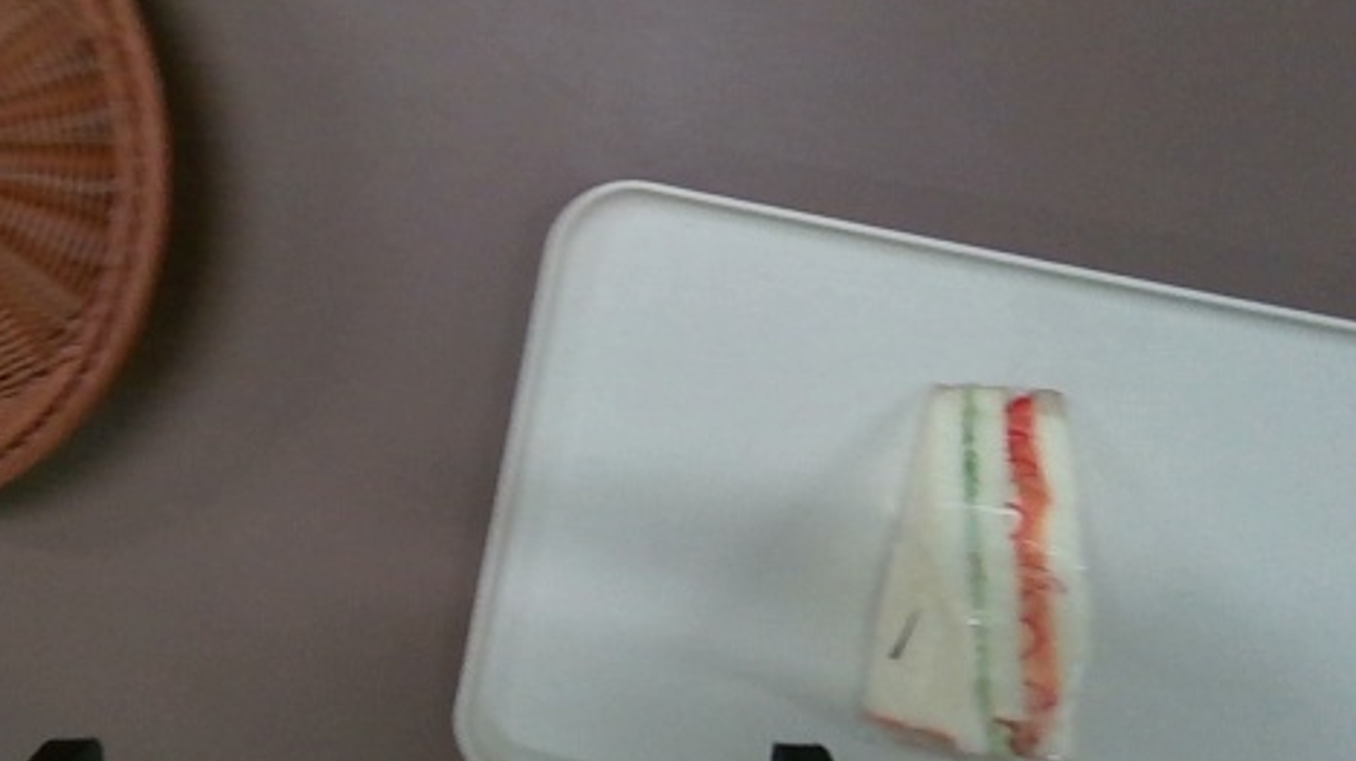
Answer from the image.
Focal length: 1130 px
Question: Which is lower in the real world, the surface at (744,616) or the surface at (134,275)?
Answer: The surface at (744,616)

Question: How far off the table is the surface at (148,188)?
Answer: 0.061 meters

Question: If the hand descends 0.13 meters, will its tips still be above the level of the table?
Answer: Yes

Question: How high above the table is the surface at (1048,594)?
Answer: 0.042 meters

